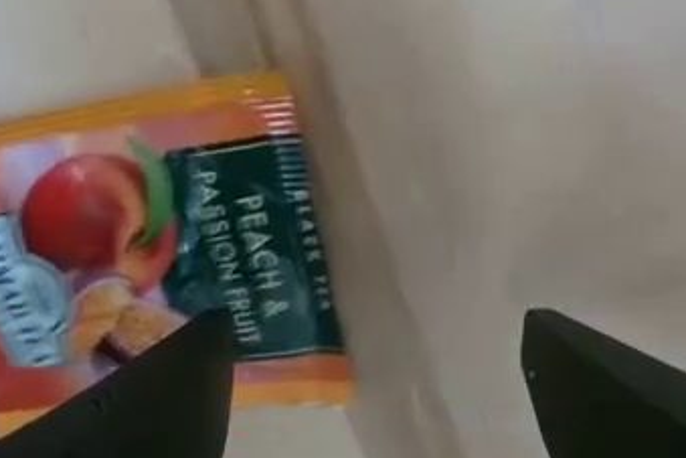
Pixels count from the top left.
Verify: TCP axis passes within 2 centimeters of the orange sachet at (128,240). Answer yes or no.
no
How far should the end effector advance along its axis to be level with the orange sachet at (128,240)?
11 millimeters more.
